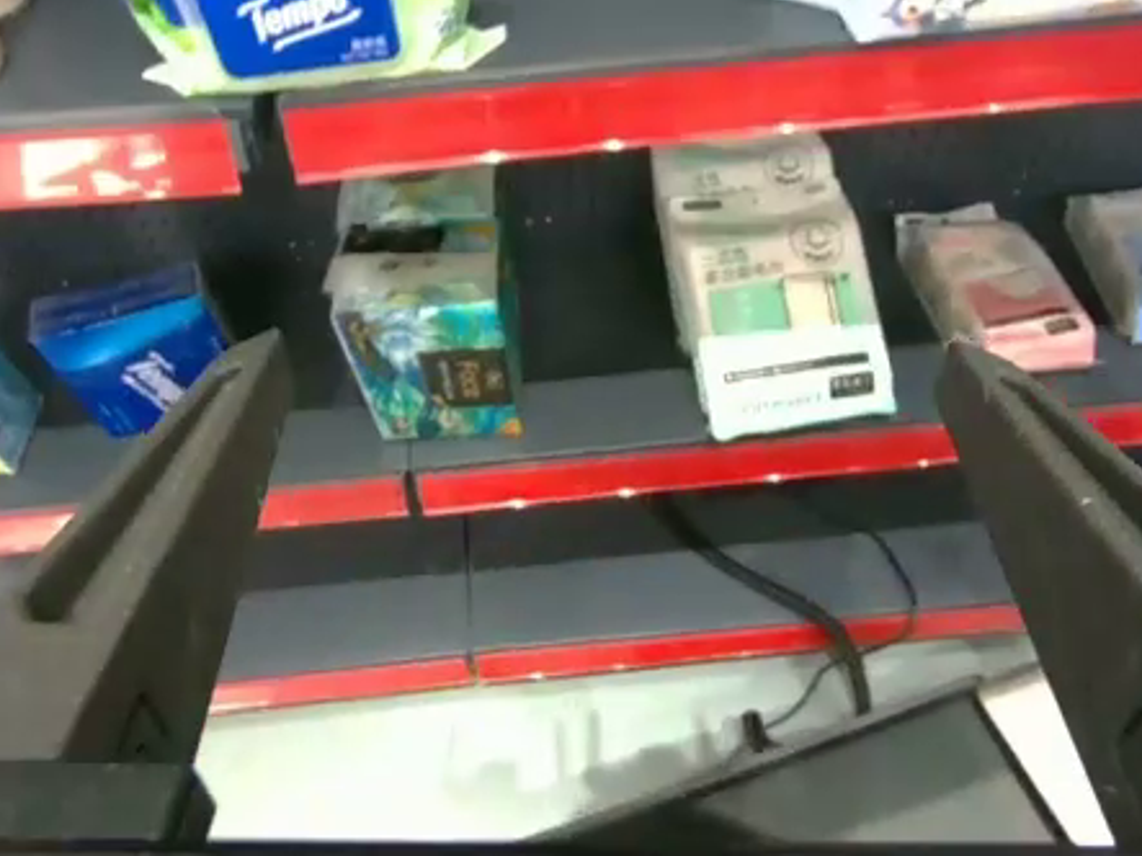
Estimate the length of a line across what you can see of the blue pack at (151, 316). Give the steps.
Actual size ≈ 15.7 cm
Endpoints: (67, 385), (199, 278)
Size in pixels = √((199 − 67)² + (385 − 278)²) = 170 px
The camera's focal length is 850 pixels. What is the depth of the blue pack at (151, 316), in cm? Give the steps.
Distance from the camera = focal length × actual size ÷ size in pixels = 850 × 15.7 ÷ 170 = 78.5 cm
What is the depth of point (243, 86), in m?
0.456
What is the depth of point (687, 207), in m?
0.806
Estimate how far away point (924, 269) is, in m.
0.874
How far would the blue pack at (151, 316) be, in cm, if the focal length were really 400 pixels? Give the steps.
Distance from the camera = focal length × actual size ÷ size in pixels = 400 × 15.7 ÷ 170 = 36.9 cm
